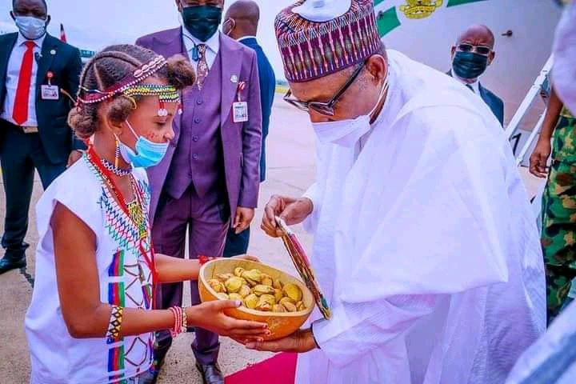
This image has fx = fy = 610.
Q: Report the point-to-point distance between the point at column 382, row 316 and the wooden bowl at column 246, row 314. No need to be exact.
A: 23 cm
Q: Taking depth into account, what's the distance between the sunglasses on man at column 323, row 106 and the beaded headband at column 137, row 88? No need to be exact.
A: 35 cm
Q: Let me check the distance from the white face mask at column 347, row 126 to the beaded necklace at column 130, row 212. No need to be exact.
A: 45 cm
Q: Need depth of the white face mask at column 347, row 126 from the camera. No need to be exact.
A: 114 cm
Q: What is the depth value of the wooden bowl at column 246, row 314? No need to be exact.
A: 107 cm
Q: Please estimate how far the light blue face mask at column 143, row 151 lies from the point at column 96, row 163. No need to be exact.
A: 9 cm
